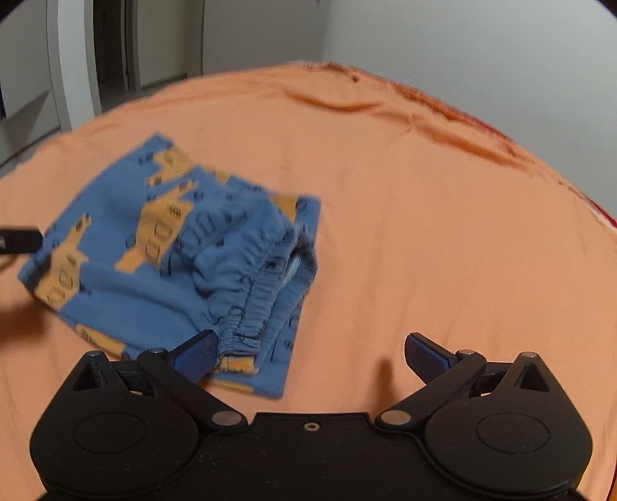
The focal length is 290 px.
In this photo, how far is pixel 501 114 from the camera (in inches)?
44.74

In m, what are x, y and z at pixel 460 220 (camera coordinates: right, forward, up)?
(0.168, 0.301, 0.051)

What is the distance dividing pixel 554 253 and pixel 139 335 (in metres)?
0.475

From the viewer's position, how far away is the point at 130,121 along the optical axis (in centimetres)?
36.3

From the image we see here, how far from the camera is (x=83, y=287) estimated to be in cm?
16.6

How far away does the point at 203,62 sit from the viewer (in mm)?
1561

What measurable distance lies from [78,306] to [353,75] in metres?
0.819

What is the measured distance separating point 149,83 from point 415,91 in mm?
3069

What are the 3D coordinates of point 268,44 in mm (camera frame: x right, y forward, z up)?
(-308, 1455, 1437)

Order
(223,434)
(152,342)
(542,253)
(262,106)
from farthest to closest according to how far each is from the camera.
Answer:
(262,106)
(542,253)
(152,342)
(223,434)

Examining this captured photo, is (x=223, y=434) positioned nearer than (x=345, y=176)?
Yes

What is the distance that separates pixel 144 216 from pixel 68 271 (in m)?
0.082

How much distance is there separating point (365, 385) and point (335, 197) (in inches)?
7.39

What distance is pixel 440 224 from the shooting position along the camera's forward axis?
0.290m

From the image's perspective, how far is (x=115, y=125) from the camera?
0.352 meters

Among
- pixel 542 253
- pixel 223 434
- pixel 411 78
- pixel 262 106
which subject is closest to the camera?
pixel 223 434

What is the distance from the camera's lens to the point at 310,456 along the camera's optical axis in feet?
0.148

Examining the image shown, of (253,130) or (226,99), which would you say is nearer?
(253,130)

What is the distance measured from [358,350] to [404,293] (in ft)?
0.215

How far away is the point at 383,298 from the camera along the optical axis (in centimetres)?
21.6

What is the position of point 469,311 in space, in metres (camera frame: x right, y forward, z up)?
(0.133, 0.221, -0.040)

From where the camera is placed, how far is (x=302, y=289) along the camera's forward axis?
202 mm

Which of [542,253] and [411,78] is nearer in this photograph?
[542,253]
